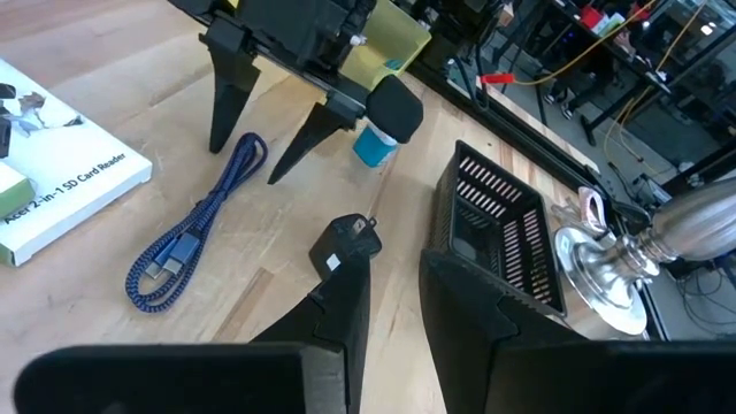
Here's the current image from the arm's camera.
Depth comparison of the spot at (x=51, y=345) and the spot at (x=108, y=275): the farther is the spot at (x=108, y=275).
In the real scene, the small black adapter near (x=343, y=240) and the spot at (x=568, y=277) are separated by 0.258 m, point to point.
From the viewpoint of this photo, the small black adapter near (x=343, y=240) is 0.239 m away.
